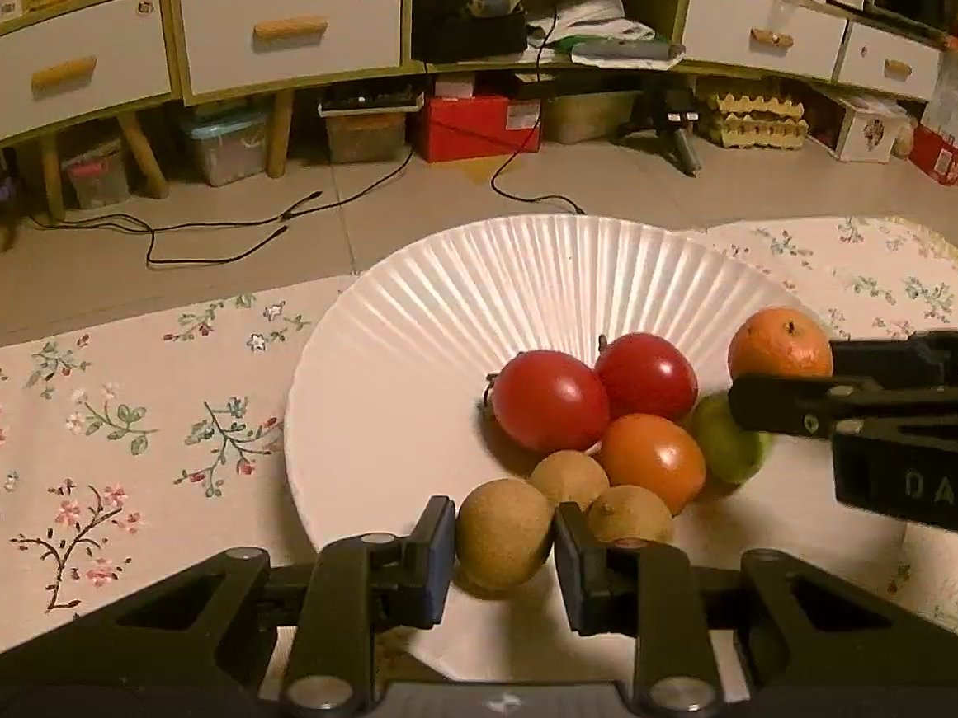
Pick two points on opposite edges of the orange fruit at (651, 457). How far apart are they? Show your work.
Actual size ≈ 3.7 cm
Edge pixels: (604, 434), (705, 484)
Apparent size = sqrt((705 - 604)^2 + (484 - 434)^2) = 113 px
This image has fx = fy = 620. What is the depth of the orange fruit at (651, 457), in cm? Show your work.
Distance from the camera = focal length * actual size / apparent size = 620 * 3.7 / 113 = 20.3 cm
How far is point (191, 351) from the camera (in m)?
0.242
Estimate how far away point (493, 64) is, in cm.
97.7
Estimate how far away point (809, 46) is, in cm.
111.6
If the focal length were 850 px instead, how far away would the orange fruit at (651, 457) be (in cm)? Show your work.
Distance from the camera = focal length * actual size / apparent size = 850 * 3.7 / 113 = 27.8 cm
